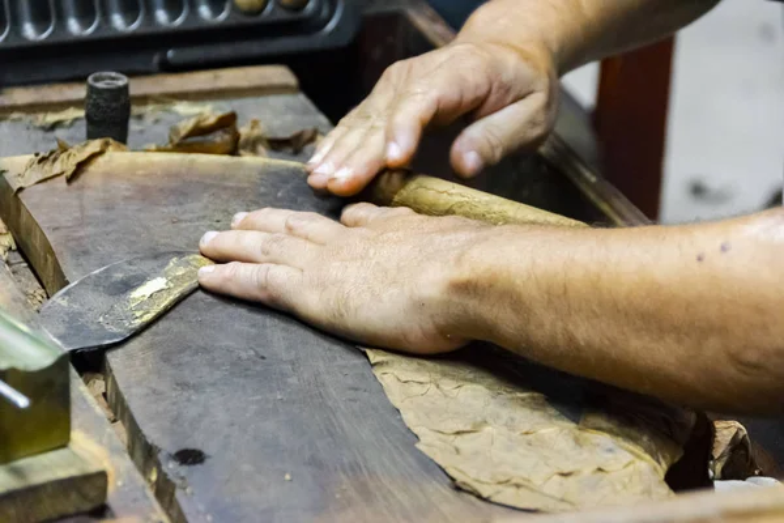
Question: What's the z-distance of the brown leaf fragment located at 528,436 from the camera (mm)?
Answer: Depth: 1028 millimeters.

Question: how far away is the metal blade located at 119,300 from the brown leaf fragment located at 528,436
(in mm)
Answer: Looks like 296 millimeters.

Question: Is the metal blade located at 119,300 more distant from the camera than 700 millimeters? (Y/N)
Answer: Y

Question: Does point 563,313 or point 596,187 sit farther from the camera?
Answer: Point 596,187 is the more distant one.

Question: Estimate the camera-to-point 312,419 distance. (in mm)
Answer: Maybe 1035 millimeters.

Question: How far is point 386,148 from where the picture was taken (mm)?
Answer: I'd say 1249 millimeters.

